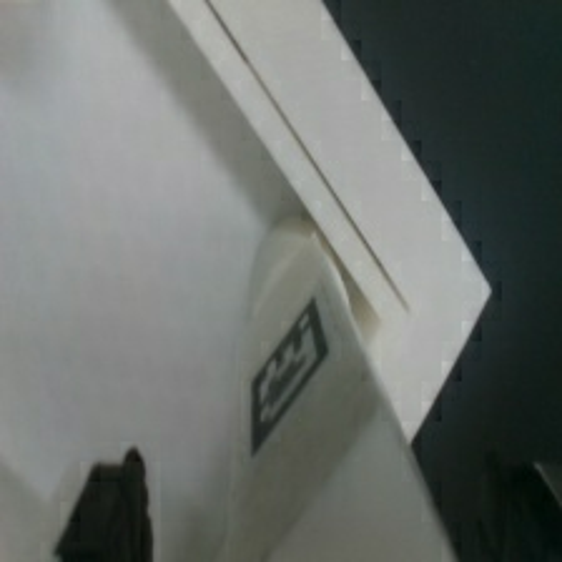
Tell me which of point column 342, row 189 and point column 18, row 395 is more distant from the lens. point column 18, row 395
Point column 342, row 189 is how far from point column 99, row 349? 3.9 inches
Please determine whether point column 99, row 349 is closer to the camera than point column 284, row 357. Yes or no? no
